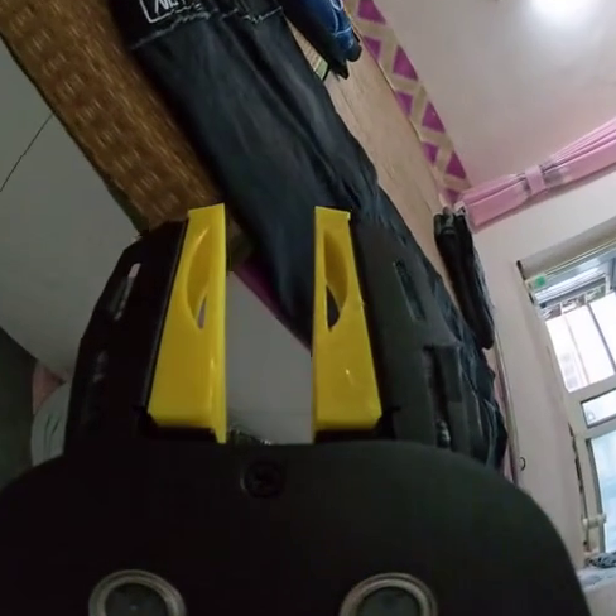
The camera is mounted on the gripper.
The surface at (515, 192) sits 225.5 centimeters from the camera.
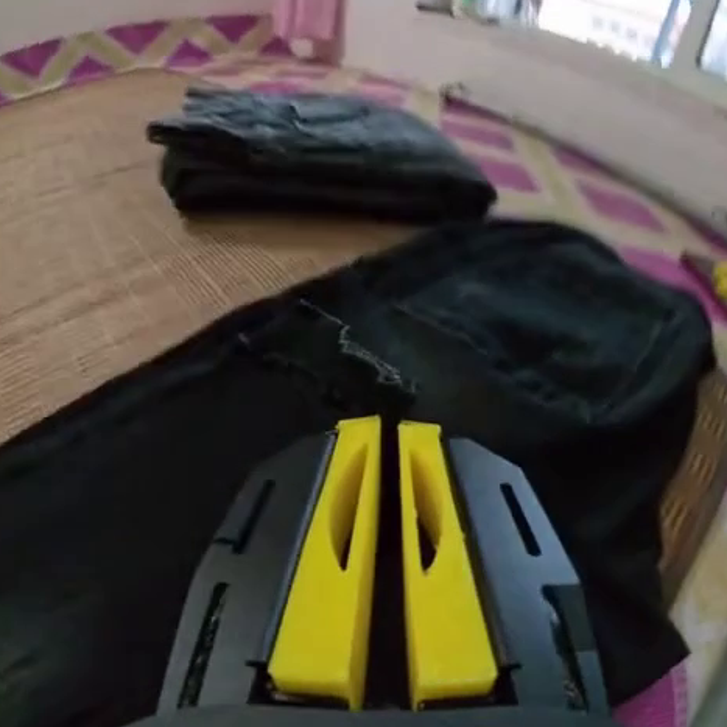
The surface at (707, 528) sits 25.9 centimeters from the camera.
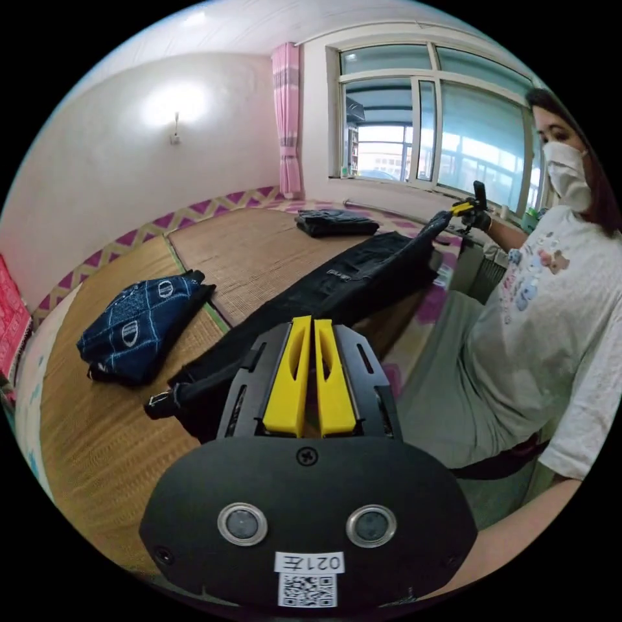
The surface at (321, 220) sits 88.6 centimeters from the camera.
